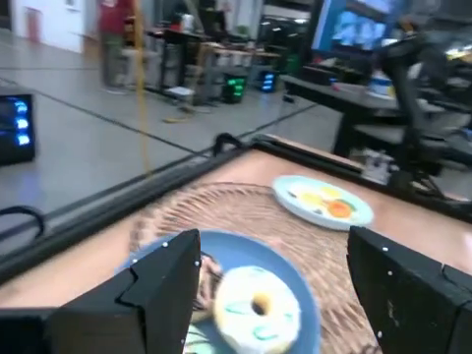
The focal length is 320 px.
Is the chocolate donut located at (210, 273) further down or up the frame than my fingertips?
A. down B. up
A. down
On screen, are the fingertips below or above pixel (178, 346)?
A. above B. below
A. above
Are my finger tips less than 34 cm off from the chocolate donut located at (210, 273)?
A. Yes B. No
A. Yes
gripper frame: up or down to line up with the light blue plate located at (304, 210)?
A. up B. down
B. down
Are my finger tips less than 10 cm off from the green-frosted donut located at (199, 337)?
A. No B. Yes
A. No
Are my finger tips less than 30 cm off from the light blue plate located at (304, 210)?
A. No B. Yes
A. No
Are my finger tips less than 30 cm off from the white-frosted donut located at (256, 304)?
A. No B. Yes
B. Yes
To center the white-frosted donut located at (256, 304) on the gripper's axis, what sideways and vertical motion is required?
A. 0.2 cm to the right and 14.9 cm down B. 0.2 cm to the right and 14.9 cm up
A. 0.2 cm to the right and 14.9 cm down
